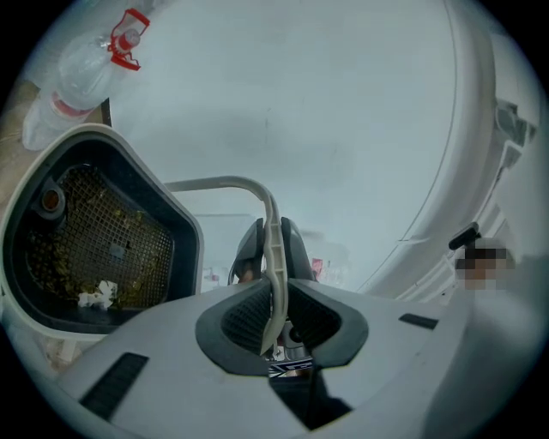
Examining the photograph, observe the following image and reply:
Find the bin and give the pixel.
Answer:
(94, 231)

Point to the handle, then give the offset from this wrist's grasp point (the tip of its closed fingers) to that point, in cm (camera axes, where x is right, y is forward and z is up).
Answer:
[271, 248], offset (-1.2, 0.8, 2.6)

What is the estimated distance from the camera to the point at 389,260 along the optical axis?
110.1cm

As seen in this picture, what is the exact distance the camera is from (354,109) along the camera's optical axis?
1.281ft

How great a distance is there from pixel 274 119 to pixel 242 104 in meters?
0.131

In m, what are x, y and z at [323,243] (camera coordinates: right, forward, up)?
(0.268, 0.684, -0.137)

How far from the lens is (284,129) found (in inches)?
17.23

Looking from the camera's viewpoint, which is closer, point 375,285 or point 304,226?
point 304,226

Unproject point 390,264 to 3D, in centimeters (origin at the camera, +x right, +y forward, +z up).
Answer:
(136.0, 118.0, -54.5)

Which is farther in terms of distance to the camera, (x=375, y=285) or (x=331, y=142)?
(x=375, y=285)

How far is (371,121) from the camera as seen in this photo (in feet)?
1.359

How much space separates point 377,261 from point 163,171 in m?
1.766

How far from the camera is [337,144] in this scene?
0.480 m

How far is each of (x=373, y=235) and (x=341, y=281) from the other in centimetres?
46.4

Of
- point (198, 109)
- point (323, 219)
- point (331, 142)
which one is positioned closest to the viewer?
point (198, 109)

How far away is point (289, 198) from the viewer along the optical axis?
23.92 inches

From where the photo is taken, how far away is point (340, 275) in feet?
2.073

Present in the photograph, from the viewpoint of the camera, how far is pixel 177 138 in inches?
15.66

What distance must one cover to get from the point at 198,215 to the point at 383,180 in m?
1.005
